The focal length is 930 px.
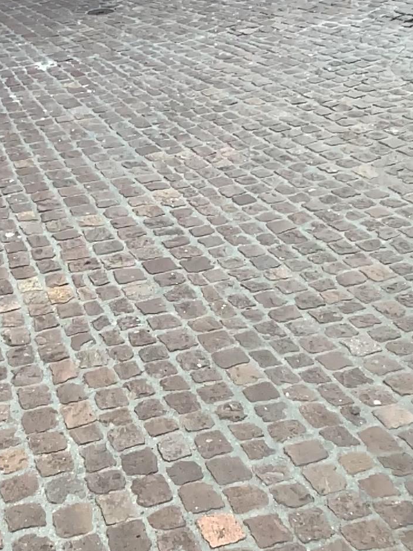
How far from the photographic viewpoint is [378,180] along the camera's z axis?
3786mm

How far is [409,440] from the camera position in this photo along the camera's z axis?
7.63 ft

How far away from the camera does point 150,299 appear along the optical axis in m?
2.94

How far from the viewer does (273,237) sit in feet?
11.0

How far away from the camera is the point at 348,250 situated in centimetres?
325

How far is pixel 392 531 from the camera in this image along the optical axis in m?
2.03

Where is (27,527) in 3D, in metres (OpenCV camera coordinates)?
(-0.39, 0.55, 2.05)

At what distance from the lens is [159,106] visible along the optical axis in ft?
15.2

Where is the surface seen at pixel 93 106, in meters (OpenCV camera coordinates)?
(-0.57, -0.86, 4.68)

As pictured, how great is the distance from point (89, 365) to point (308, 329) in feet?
2.16

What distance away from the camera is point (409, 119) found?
4.41 m

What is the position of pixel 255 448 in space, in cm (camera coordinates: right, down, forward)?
(12, 42, 229)

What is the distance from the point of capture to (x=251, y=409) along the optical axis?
2432 mm
